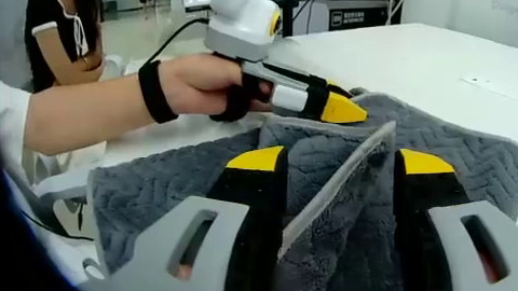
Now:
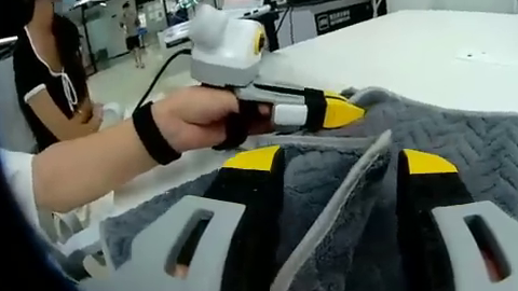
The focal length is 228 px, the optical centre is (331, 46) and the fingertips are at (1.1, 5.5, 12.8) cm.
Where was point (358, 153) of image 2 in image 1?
[361, 140]
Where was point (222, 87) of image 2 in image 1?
[233, 59]
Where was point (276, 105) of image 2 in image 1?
[277, 85]
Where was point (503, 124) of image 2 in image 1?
[496, 147]
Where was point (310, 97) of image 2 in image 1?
[313, 85]
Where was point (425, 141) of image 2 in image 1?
[423, 148]
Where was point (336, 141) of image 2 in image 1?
[341, 129]
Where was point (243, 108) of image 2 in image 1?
[245, 82]
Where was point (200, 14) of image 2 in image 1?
out of view
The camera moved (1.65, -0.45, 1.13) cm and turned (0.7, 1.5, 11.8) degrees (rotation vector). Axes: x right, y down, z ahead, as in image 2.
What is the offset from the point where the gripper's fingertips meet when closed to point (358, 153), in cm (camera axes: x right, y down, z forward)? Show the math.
Same point in image 1: (361, 140)
Lens distortion: too large to triangulate
Estimated depth ≈ 15.1 cm
Right of the camera ≈ 1.9 cm
Down from the camera ≈ 7.7 cm
From the fingertips = (right, down, depth) - fingertips = (1.9, 7.7, 15.1) - (1.1, 5.5, 12.8) = (0.8, 2.2, 2.3) cm
If I closed now, would that point be between the fingertips? no
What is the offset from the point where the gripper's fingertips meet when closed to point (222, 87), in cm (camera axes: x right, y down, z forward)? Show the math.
Same point in image 1: (233, 59)
Lens distortion: too large to triangulate
Estimated depth ≈ 19.5 cm
Right of the camera ≈ -10.3 cm
Down from the camera ≈ 3.9 cm
From the fingertips = (right, down, depth) - fingertips = (-10.3, 3.9, 19.5) - (1.1, 5.5, 12.8) = (-11.4, -1.6, 6.7) cm
If I closed now, would that point be between the fingertips? no
